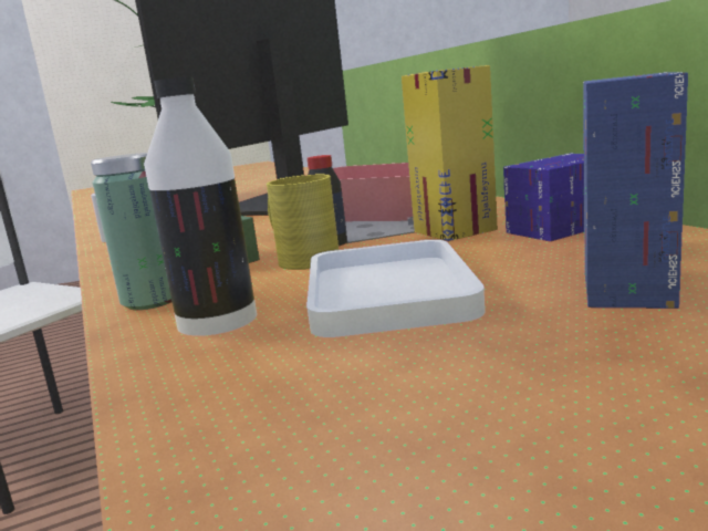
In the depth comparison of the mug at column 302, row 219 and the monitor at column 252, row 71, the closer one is the mug.
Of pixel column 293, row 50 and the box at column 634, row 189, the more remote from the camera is pixel column 293, row 50.
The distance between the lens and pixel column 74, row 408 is 206.1cm.
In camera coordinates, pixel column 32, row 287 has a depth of 187.6cm.
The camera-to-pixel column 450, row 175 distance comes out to 68.2cm.
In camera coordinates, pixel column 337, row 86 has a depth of 126.0cm.
